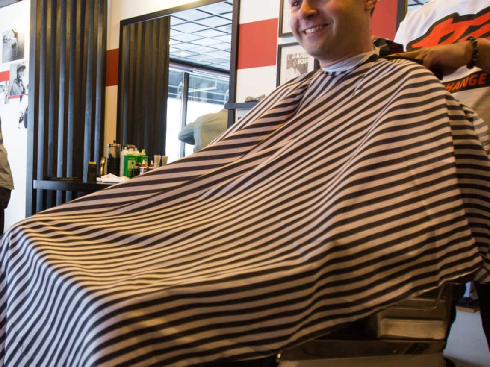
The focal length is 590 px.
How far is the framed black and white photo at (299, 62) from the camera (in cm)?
350.0
